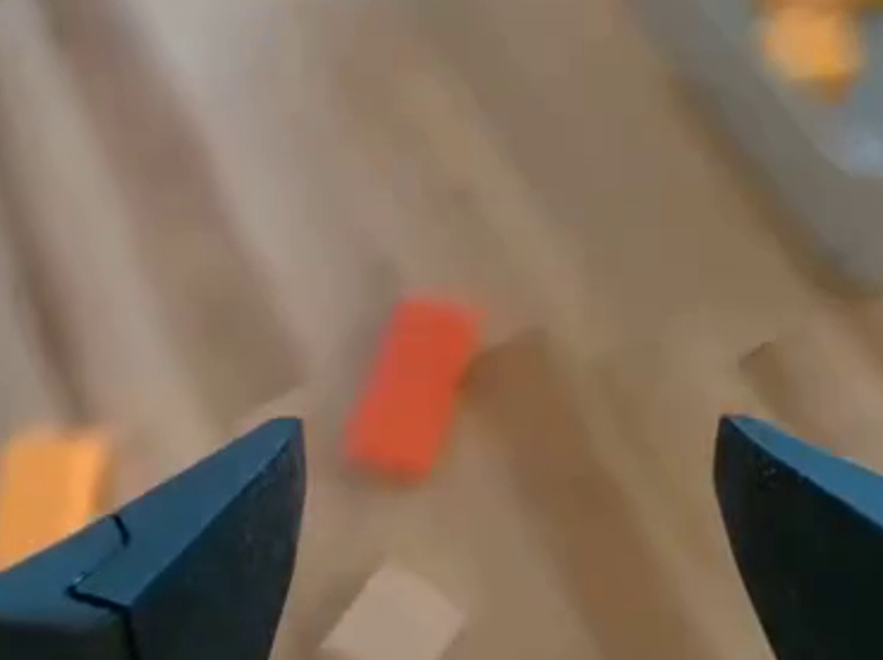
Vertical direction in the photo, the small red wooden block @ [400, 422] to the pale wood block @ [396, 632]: down.
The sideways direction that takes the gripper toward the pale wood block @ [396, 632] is left.
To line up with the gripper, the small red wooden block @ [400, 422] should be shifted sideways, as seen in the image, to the right.
